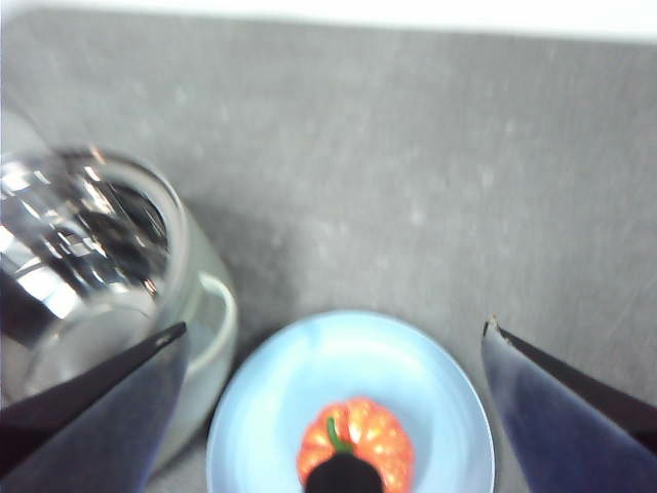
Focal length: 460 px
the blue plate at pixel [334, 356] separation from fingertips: 25.9cm
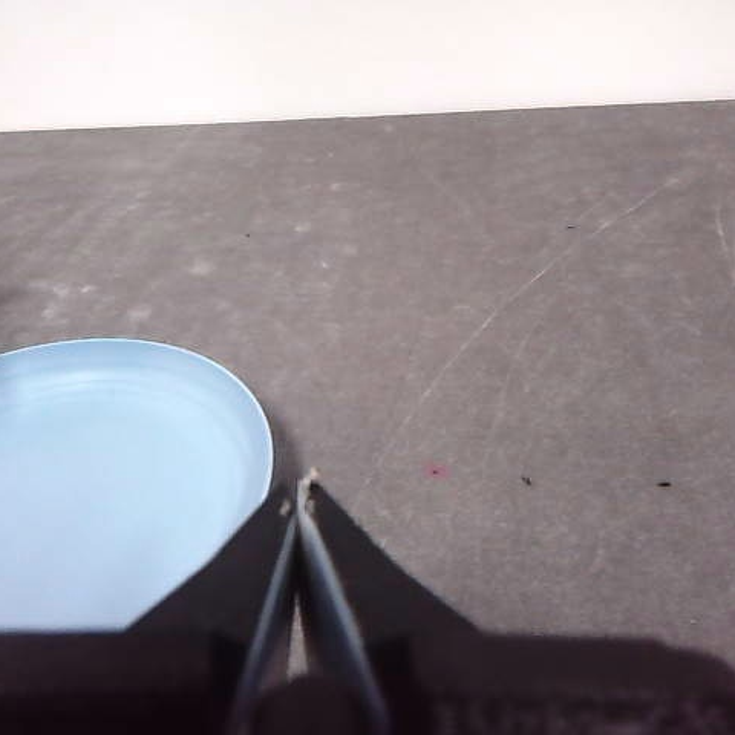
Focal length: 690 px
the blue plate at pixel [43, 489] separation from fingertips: 20.6cm
